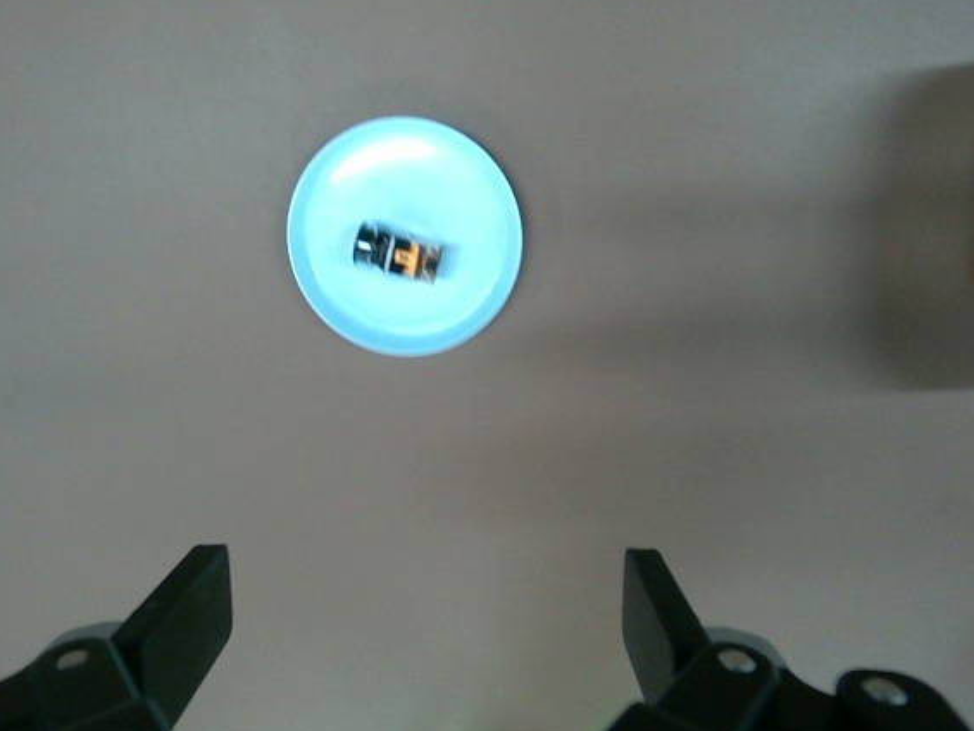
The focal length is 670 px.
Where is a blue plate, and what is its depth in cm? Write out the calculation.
Position in the image: (407, 174)
Edge pixels: (405, 118), (405, 354)
Apparent size = 354 - 118 = 236 px
Actual size: about 18.6 cm
Depth = focal length * actual size / apparent size = 670 * 18.6 / 236 = 52.8 cm
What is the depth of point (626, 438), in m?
0.578
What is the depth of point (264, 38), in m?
0.509
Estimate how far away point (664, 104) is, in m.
0.511
